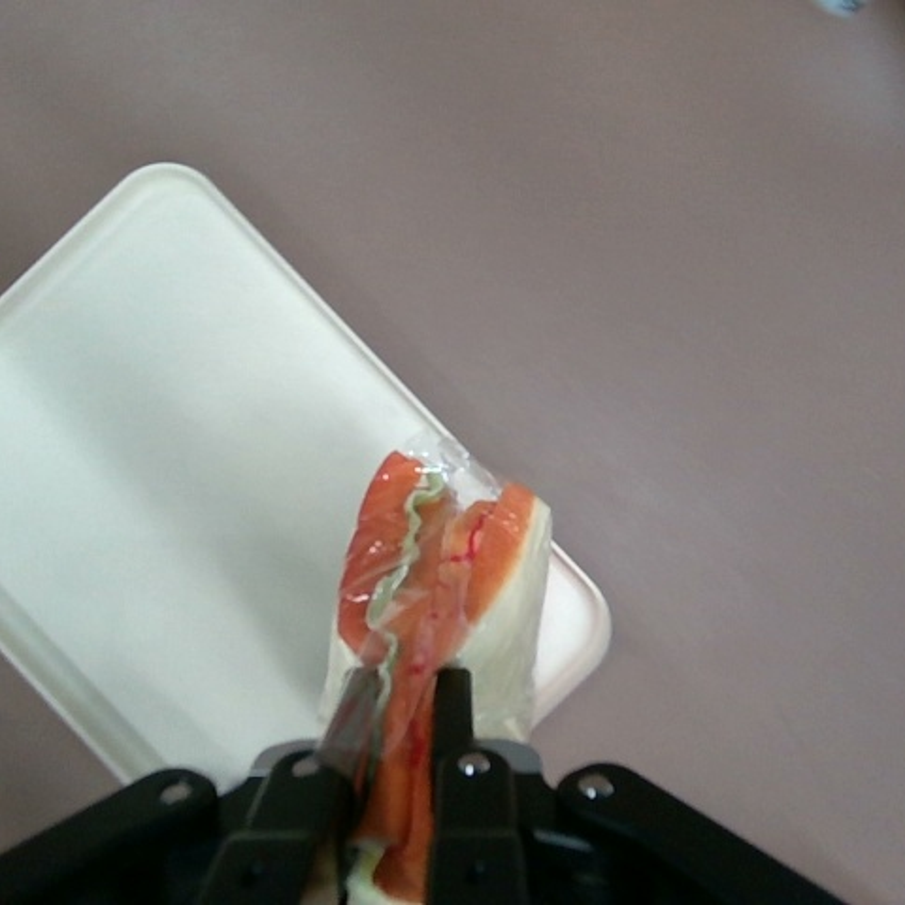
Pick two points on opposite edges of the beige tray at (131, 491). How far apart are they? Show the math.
Actual span: about 27.0 cm
Edge pixels: (9, 657), (349, 334)
Span in pixels = sqrt((349 - 9)^2 + (657 - 334)^2) = 469 px
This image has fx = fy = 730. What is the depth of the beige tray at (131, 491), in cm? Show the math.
Distance from the camera = focal length * actual span / span in pixels = 730 * 27.0 / 469 = 42.0 cm
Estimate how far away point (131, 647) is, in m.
0.414
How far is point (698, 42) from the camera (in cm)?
42.9
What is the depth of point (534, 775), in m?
0.112
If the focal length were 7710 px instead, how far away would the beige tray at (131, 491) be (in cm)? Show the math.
Distance from the camera = focal length * actual span / span in pixels = 7710 * 27.0 / 469 = 443.9 cm
